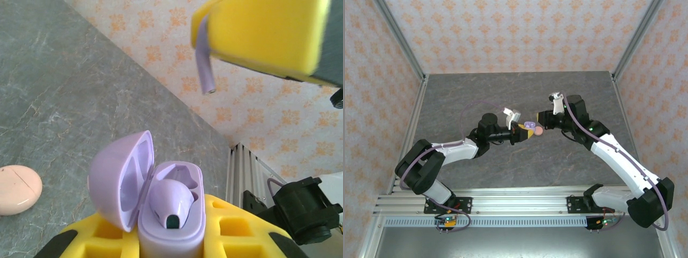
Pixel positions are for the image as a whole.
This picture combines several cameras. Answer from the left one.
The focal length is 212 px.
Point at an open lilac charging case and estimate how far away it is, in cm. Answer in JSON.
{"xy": [171, 241], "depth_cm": 5.4}
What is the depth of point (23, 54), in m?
0.352
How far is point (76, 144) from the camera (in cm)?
30.0
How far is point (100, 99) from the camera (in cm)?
39.8
